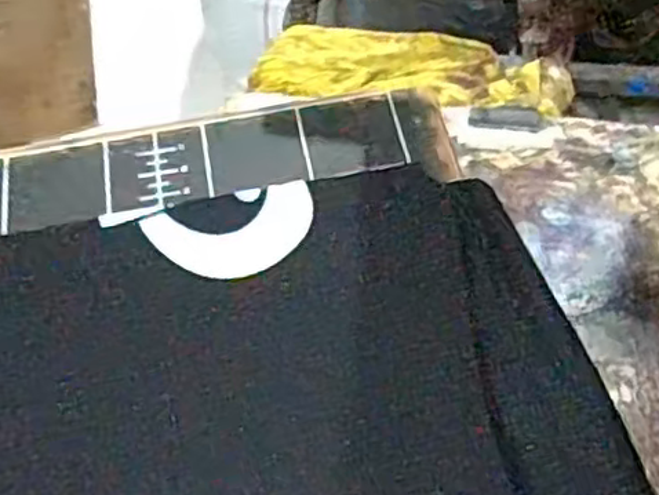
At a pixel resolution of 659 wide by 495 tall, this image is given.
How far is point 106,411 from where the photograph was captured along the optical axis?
0.74 metres

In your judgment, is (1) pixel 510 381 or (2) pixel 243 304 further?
(2) pixel 243 304

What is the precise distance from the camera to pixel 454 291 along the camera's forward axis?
0.76m

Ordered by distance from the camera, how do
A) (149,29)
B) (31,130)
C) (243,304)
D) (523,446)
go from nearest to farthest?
(523,446) < (243,304) < (31,130) < (149,29)

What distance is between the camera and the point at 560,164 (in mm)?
851

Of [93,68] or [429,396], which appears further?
[93,68]

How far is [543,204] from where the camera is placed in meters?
0.82

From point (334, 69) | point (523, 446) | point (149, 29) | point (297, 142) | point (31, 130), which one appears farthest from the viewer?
point (149, 29)

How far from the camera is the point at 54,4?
2.30 m

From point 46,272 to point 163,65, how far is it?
53.42 inches

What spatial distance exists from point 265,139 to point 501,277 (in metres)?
0.29

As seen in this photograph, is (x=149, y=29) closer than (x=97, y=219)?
No

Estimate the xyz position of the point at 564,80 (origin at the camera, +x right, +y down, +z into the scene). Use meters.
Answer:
(0.268, -0.190, 0.943)

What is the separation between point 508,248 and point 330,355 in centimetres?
19.3

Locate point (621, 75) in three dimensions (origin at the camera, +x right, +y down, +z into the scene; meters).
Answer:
(0.358, -0.212, 1.015)

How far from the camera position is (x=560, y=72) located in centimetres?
94.3

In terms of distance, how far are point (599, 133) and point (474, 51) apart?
0.17 meters

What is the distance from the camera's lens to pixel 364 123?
0.88 m

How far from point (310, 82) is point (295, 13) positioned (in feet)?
0.42

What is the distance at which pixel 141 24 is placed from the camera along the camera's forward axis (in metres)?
2.19

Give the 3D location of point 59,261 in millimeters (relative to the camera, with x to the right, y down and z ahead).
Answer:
(-255, 13, 818)

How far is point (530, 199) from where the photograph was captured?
824 millimetres

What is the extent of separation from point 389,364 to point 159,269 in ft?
0.78
